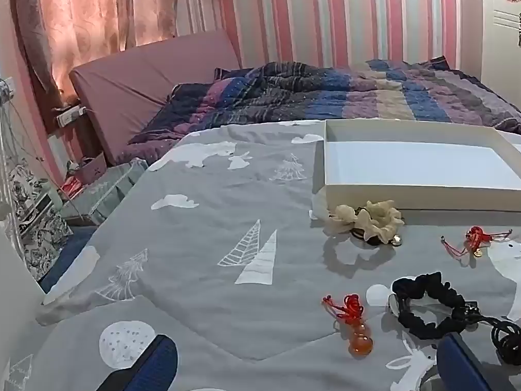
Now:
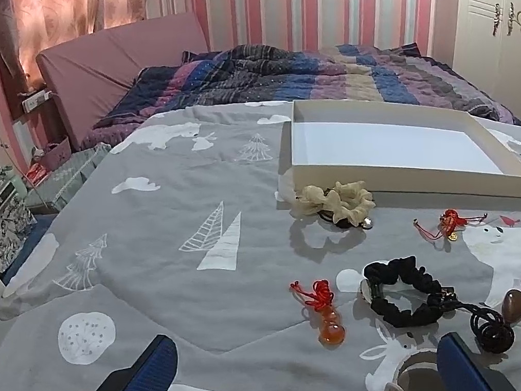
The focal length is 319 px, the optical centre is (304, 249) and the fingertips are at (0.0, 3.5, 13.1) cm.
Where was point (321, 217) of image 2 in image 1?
[352, 235]
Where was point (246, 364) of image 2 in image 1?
[277, 372]
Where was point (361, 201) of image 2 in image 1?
[391, 219]
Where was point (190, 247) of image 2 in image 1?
[228, 262]
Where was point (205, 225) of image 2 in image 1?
[242, 241]
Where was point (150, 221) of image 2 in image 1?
[189, 237]
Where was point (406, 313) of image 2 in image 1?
[431, 325]
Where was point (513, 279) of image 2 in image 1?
out of view
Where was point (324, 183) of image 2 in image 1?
[356, 202]
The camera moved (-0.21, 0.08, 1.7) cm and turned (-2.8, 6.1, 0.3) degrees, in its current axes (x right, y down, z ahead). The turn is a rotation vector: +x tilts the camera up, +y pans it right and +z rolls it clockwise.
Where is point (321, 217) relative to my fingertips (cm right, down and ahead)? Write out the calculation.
Match in image 1: (352, 235)
Lens distortion: small
Without the rotation = (352, 235) rotated by (2.8, -6.1, -0.3) degrees = (318, 219)
Shift in x = 318 − 321 = -3 px, too small to triangulate
Depth ≈ 32.0 cm
Right of the camera = (x − centre x) × depth ÷ focal length = (321 − 304) × 32.0 ÷ 319 = 1.7 cm
Down from the camera = (y − centre y) × depth ÷ focal length = (217 − 249) × 32.0 ÷ 319 = -3.2 cm
Offset = (right, down, depth) − fingertips = (1.7, -3.2, 32.0) − (0.0, 3.5, 13.1) = (1.7, -6.7, 18.9) cm
Would closing now pinch that exact spot? no
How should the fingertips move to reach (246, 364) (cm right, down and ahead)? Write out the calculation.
Match in image 1: (277, 372)
Lens distortion: small
Without the rotation = (277, 372) rotated by (2.8, -6.1, -0.3) degrees = (244, 356)
Shift in y = 356 − 364 = -8 px, too small to triangulate
Depth ≈ 20.6 cm
Right of the camera ≈ -4.0 cm
Down from the camera ≈ 7.9 cm
Offset = (right, down, depth) − fingertips = (-4.0, 7.9, 20.6) − (0.0, 3.5, 13.1) = (-4.0, 4.4, 7.5) cm
Would closing now pinch that exact spot? no
